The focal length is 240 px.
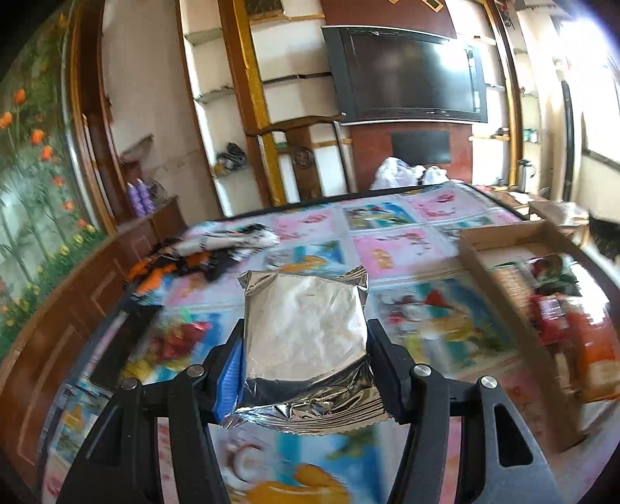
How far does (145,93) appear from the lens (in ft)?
3.550

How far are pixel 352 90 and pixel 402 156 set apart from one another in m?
0.597

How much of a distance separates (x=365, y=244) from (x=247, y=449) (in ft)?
1.048

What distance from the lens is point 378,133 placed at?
4.556 feet

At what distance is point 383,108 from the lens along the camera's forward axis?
122.1 cm

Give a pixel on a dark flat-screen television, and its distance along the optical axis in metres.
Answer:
[407,78], 1.105 metres

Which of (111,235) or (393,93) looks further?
(393,93)

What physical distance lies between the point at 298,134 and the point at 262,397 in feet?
3.600

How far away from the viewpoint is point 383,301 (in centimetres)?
25.6

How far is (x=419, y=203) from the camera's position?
0.478 m

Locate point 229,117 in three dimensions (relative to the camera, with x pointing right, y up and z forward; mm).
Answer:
(-500, 912, 1255)

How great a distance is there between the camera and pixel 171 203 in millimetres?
1434

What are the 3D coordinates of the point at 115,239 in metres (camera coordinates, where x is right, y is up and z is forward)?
(-1.059, 0.117, 0.984)

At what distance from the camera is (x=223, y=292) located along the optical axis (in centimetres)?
33.0

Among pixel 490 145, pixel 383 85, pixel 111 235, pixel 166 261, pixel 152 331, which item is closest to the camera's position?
pixel 152 331

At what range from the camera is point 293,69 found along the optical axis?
1.147m

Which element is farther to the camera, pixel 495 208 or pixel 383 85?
pixel 383 85

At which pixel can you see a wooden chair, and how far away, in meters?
[298, 159], 1.027 meters

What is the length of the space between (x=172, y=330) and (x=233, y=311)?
8.3 centimetres
